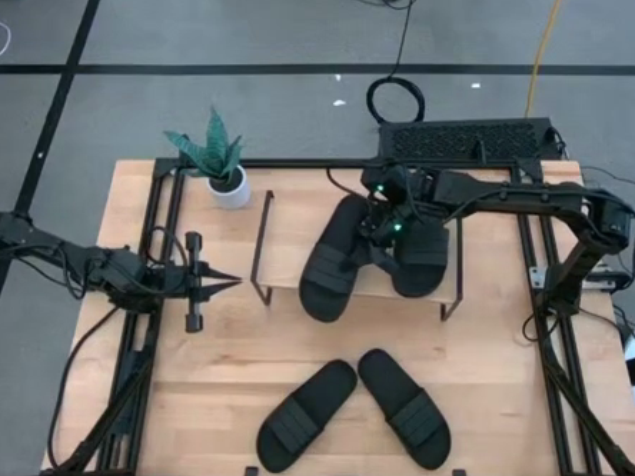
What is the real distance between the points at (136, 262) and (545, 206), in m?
0.644
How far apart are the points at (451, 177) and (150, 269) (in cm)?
54.9
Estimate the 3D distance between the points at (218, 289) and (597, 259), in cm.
65.7
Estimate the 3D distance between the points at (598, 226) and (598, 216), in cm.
1.8
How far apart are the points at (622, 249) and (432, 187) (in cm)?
29.8
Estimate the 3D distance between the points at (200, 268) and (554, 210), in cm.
58.9
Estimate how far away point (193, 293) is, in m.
0.813
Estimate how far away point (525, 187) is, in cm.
69.5
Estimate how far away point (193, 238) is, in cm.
81.5
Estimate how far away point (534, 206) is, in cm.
68.2
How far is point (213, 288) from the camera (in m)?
0.824
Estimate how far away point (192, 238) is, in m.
0.814
